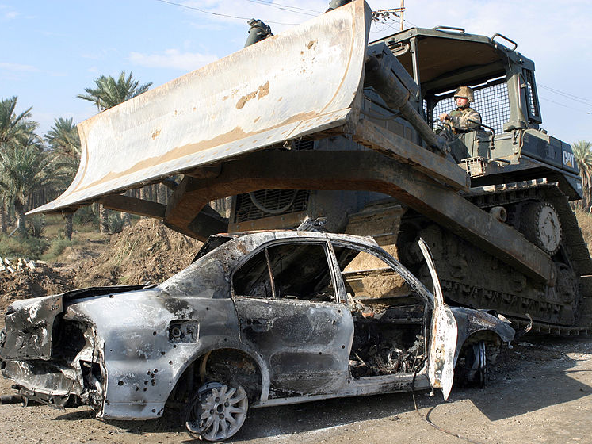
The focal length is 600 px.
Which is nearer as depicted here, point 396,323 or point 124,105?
point 396,323

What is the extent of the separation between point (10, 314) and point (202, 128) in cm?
250

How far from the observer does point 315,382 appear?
14.3ft

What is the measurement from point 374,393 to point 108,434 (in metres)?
2.02

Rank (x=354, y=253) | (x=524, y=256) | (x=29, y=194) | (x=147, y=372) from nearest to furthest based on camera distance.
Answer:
1. (x=147, y=372)
2. (x=354, y=253)
3. (x=524, y=256)
4. (x=29, y=194)

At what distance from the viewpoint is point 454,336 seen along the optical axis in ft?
14.8

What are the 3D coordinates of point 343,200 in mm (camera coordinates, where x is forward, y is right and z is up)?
(7436, 594, 272)

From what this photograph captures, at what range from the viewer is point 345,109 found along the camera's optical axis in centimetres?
440

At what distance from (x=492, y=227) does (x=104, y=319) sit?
16.8ft

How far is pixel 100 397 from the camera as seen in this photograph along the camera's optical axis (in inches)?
144

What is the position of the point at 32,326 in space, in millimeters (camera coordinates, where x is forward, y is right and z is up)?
(3978, -1767, -698)

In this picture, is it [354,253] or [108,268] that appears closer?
[354,253]

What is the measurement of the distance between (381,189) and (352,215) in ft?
3.99

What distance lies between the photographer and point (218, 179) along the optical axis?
6.87 m

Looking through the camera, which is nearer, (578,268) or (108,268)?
(578,268)

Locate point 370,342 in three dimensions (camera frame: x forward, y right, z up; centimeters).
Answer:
(555, 69, -113)

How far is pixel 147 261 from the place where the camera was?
1720 cm

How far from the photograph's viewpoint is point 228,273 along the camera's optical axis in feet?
13.9

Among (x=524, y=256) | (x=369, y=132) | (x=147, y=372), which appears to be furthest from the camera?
(x=524, y=256)

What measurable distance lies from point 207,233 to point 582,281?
593cm

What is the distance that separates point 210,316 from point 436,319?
1.86 metres

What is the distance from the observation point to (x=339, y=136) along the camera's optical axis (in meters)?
7.58

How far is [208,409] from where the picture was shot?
3.95 m
